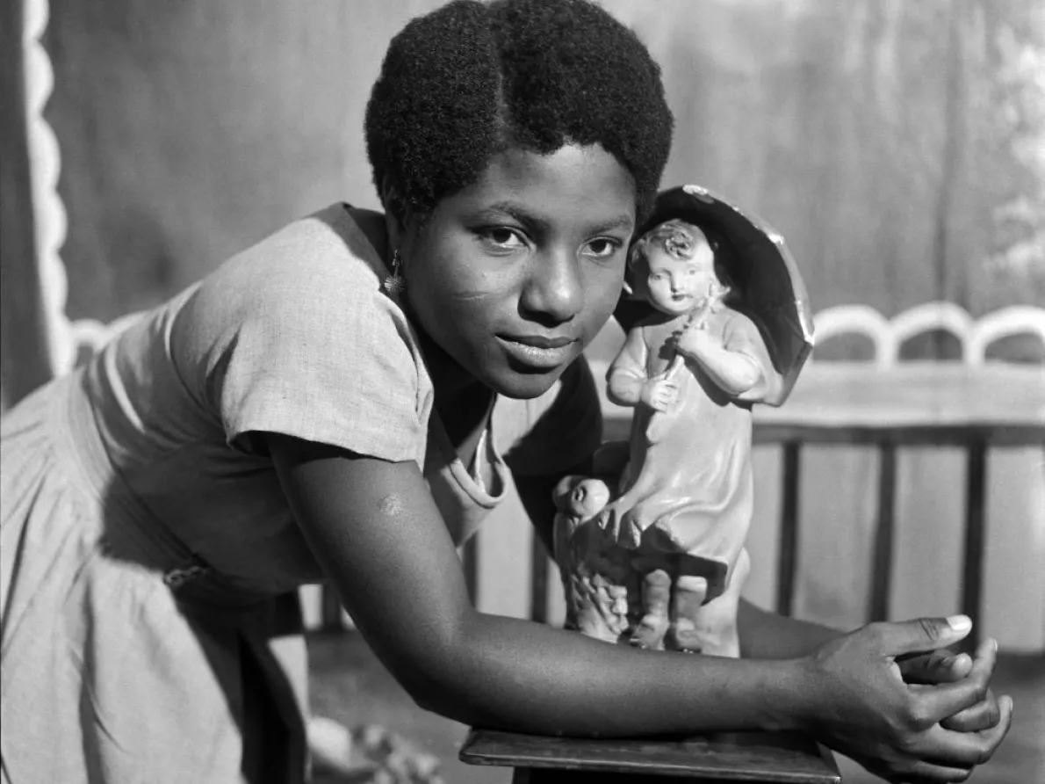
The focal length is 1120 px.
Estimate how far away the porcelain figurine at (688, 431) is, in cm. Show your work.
Edges: (720, 197), (614, 644)
True size ≈ 34.9 cm
Size in pixels = √((720 − 614)² + (644 − 197)²) = 459 px
Distance = focal length × true size / size in pixels = 1120 × 34.9 / 459 = 85.2 cm
